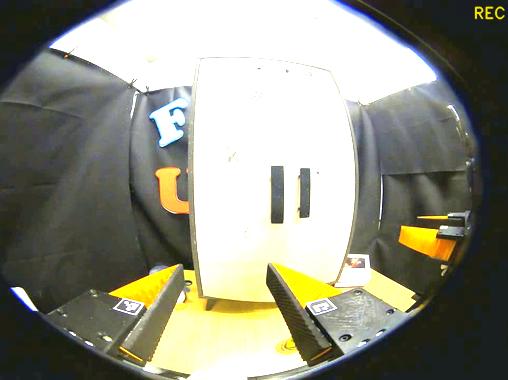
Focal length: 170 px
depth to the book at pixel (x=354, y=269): 59.9 cm.
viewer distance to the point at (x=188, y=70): 93.4 cm.
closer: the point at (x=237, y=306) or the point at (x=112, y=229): The point at (x=237, y=306).
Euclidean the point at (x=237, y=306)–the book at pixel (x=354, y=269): 54.5 cm.
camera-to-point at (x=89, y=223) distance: 48.4 cm.
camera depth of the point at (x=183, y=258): 95.1 cm.
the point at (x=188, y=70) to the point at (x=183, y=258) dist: 159.1 cm.
